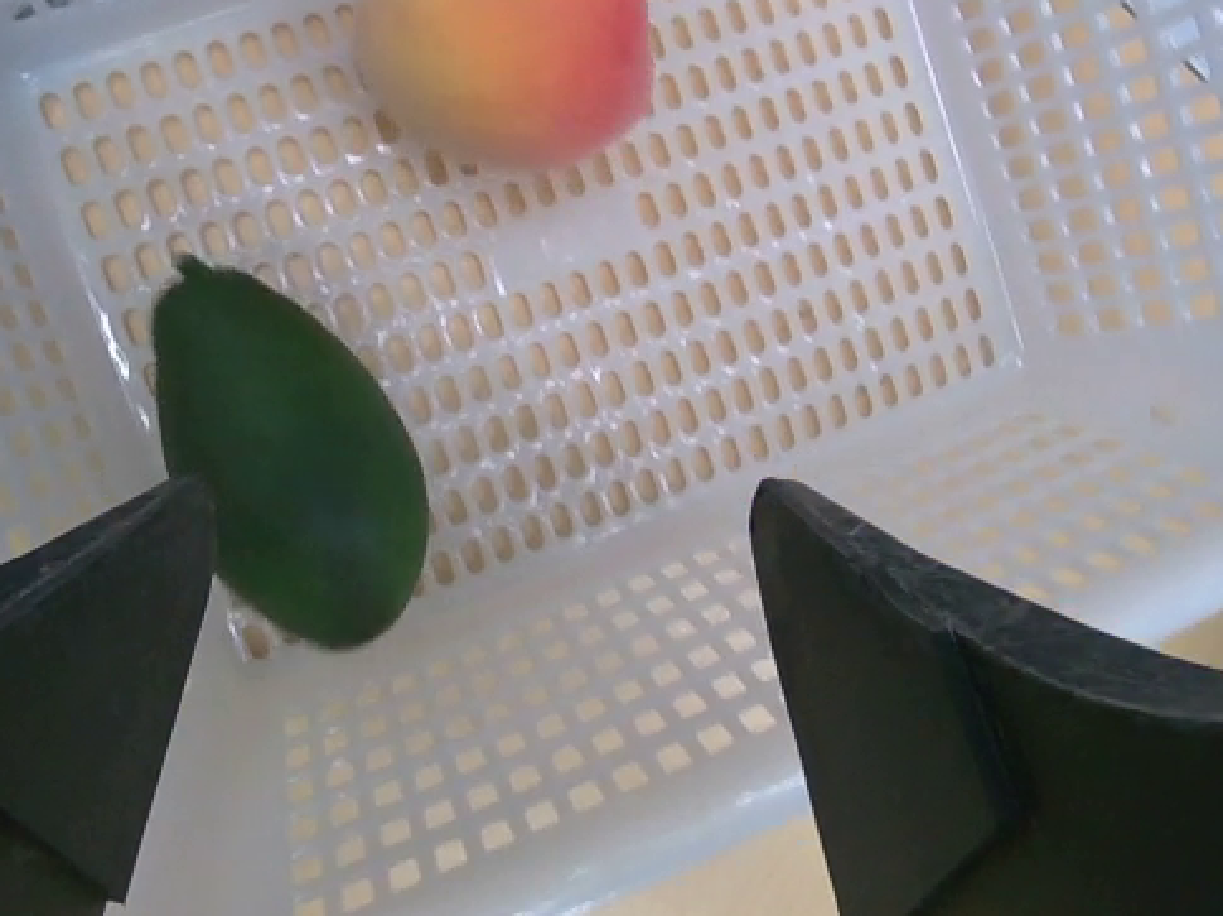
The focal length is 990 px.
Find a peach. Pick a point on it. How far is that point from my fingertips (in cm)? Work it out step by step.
Where the fingertips would meet: at (482, 498), depth ~ 14.9 cm
Peach: at (510, 3), depth ~ 22.7 cm
Ahead = object depth - fingertip depth = 22.7 - 14.9 = 7.8 cm
Right of the fingertips ~ 0.3 cm
Down from the fingertips ~ -10.5 cm
Total distance = sqrt(ahead**2 + right**2 + down**2) = sqrt(7.8**2 + 0.3**2 + (-10.5)**2) = 13.1 cm
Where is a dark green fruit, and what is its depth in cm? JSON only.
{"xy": [293, 458], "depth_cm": 22.1}
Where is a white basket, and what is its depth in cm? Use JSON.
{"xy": [1120, 99], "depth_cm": 27.0}
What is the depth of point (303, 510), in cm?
22.2
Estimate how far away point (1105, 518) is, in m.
0.246
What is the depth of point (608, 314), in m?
0.296
